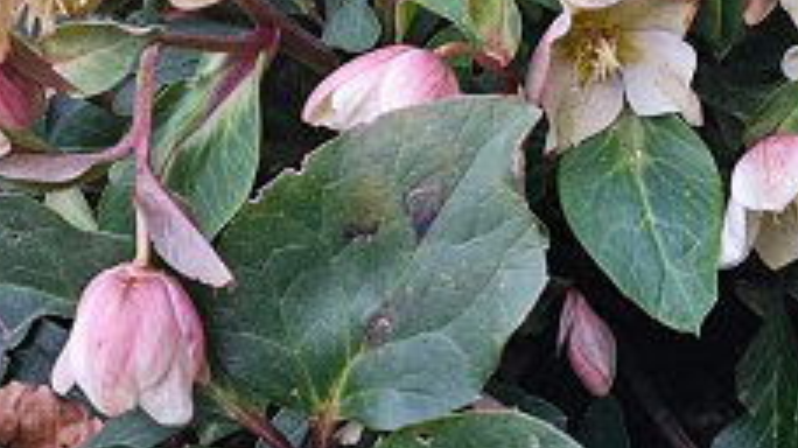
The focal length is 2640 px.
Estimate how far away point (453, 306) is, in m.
0.616
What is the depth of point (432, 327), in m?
0.618
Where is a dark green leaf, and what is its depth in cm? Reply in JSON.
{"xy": [649, 215], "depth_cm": 65.3}
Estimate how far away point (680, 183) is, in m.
0.655
